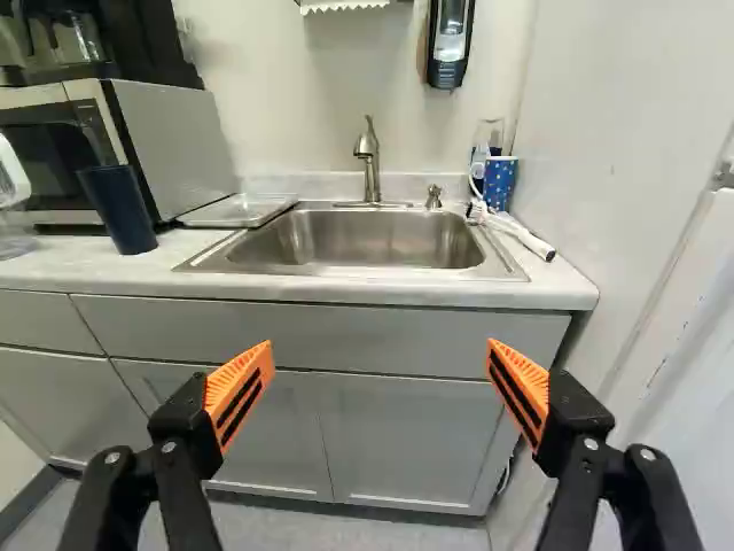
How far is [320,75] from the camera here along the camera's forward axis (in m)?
0.816

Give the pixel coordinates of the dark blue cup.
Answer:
(120, 212)

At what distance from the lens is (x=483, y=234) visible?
63.9 centimetres

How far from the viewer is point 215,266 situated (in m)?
0.508

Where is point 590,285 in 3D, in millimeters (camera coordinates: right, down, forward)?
(334, -2, 425)

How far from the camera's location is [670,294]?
297 mm

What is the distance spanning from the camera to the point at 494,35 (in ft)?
2.379

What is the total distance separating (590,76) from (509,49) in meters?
0.405

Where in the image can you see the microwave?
(178, 145)

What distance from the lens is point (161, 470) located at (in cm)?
9.5

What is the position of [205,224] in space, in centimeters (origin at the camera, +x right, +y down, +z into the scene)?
(-44.2, -16.0, 70.3)

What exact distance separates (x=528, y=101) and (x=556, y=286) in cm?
58.5

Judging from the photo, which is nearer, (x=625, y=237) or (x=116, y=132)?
(x=625, y=237)

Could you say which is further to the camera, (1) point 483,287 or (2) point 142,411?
(2) point 142,411

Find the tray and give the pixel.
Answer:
[239,210]

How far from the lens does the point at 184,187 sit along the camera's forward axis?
71.4 cm

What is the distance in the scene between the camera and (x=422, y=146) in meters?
0.889

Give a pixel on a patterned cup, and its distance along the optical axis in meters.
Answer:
[499,181], 0.759 meters

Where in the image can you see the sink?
(367,241)

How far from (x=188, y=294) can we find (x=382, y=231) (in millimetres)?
554

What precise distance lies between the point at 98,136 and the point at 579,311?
98.8cm

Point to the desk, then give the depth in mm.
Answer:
(69, 268), 512 mm

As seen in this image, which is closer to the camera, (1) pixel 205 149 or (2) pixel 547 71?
(2) pixel 547 71
